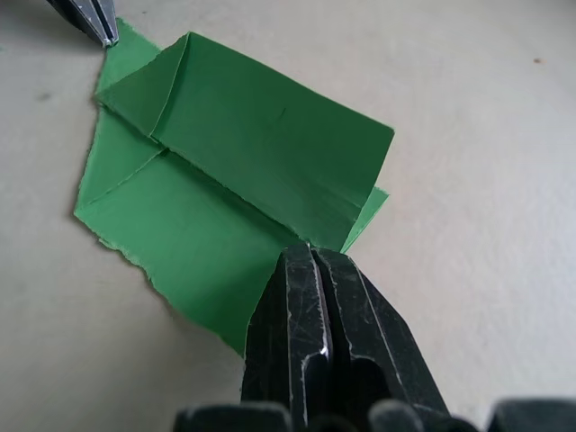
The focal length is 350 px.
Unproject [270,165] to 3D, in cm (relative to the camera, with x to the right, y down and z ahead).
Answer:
(-0.6, -1.6, 11.6)

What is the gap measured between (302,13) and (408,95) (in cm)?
6.7

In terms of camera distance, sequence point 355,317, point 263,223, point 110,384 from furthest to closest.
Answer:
point 263,223
point 110,384
point 355,317

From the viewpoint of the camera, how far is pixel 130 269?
109 millimetres

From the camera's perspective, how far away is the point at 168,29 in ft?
0.52

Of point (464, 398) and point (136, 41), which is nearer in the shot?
point (464, 398)

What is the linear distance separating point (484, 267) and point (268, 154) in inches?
3.30

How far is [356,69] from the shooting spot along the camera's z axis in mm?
162

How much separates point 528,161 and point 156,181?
148 millimetres

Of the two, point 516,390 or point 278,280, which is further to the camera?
point 516,390

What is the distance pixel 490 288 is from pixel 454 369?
31 mm

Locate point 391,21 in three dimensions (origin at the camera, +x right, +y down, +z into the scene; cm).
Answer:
(5.1, -9.6, 17.5)

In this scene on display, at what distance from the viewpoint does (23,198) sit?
11.5cm

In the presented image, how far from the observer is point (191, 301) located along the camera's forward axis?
4.00 inches

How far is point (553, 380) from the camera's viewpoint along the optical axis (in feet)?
0.34

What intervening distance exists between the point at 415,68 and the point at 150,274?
14.5cm

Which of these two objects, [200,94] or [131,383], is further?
[200,94]

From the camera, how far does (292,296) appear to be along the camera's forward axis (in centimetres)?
6.7

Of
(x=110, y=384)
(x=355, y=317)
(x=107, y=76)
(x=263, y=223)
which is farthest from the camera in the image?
(x=107, y=76)

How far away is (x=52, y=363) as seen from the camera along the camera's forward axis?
0.309 feet

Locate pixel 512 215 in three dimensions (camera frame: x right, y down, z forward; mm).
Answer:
(85, 1, 133)

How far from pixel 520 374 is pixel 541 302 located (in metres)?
0.03

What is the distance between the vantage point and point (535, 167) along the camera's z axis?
144mm
